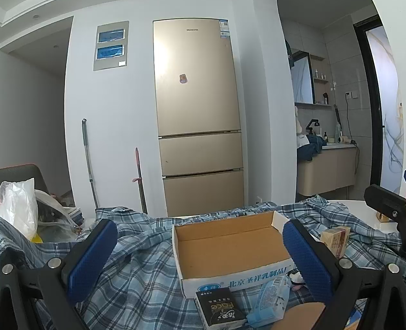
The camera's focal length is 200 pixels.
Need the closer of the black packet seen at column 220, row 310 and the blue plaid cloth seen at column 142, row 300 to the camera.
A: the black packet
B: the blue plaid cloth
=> A
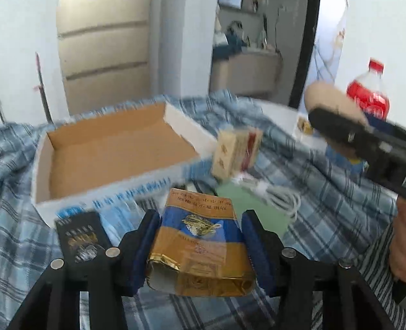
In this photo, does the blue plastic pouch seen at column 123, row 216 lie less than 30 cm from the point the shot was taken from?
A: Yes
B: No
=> A
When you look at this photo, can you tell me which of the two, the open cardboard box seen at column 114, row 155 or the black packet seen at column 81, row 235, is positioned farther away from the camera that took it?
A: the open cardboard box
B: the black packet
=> A
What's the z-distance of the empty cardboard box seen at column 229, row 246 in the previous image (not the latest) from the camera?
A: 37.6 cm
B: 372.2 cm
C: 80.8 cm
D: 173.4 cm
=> A
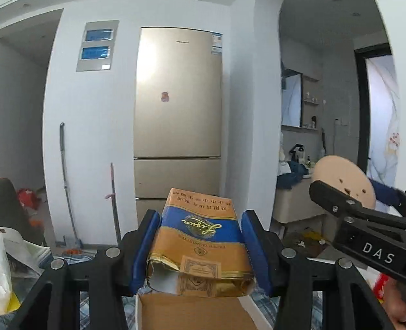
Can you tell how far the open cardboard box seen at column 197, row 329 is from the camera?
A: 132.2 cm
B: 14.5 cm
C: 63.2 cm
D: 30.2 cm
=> D
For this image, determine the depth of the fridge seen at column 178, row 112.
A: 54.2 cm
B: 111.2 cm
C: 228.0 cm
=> B
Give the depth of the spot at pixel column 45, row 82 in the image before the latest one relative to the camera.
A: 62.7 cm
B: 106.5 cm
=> B
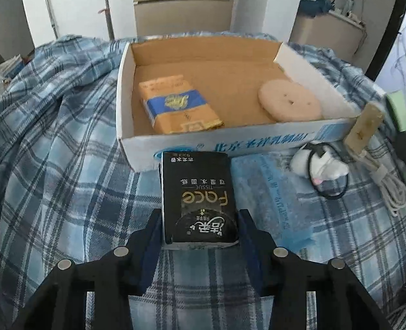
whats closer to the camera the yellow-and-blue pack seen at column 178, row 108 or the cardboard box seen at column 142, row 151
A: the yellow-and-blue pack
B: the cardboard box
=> B
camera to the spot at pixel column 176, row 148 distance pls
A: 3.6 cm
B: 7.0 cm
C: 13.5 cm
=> C
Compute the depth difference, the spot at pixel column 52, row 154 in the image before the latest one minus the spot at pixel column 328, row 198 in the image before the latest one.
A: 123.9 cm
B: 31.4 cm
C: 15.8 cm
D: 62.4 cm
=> A
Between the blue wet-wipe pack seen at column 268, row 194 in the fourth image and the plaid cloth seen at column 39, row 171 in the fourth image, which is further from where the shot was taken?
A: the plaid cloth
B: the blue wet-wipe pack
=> A
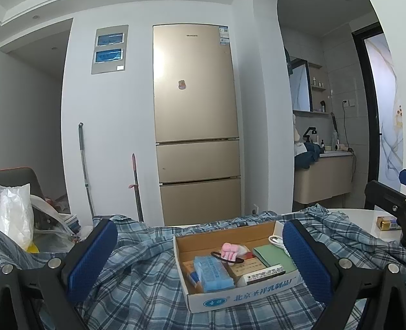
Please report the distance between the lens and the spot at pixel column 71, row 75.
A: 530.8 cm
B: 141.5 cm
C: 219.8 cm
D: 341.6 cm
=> B
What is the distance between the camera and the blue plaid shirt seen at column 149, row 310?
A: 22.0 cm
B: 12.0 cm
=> A
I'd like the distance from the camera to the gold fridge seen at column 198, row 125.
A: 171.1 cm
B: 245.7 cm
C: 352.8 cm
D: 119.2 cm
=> D
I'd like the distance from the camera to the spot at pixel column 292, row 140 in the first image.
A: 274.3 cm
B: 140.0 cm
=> B
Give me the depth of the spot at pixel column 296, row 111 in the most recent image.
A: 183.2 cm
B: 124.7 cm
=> A
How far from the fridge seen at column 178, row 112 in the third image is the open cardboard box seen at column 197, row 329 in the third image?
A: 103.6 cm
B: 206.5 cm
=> A
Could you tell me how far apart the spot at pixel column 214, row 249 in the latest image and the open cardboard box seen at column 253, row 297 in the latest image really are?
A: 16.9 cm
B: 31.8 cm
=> A
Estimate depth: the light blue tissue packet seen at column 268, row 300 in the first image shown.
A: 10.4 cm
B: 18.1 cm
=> B
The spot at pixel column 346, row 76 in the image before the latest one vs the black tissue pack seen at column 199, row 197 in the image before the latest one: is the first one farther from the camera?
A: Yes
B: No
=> A
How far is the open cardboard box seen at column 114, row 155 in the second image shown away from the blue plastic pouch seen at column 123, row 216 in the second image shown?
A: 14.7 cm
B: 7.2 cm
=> A
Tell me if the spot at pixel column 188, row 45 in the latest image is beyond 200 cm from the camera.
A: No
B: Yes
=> A
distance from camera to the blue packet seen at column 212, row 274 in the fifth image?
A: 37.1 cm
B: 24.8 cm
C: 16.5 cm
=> B
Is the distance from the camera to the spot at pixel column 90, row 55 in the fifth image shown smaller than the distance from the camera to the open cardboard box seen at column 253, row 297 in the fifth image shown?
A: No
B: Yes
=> A
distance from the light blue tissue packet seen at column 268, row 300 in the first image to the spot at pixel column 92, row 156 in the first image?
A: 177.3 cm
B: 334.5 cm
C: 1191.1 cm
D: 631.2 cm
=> A
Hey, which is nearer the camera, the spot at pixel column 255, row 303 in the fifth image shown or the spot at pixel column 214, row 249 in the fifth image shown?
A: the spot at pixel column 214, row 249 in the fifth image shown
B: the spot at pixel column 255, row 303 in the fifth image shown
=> B
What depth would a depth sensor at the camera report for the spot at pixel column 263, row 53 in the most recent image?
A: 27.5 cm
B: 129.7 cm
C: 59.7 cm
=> B
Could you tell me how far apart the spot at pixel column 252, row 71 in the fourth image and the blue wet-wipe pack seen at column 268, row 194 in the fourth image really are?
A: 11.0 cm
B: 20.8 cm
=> B
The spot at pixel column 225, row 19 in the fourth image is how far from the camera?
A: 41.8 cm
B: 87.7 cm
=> B
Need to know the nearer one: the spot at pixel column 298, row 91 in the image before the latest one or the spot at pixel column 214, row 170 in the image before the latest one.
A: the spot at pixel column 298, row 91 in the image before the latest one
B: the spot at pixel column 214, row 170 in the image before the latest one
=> B
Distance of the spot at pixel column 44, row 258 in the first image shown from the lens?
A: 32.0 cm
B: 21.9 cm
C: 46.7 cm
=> B
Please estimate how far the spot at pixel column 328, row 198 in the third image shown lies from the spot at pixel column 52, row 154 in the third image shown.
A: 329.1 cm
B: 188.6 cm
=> B
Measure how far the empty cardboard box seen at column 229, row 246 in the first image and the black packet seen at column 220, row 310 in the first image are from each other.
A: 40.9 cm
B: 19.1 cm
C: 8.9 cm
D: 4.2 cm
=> B
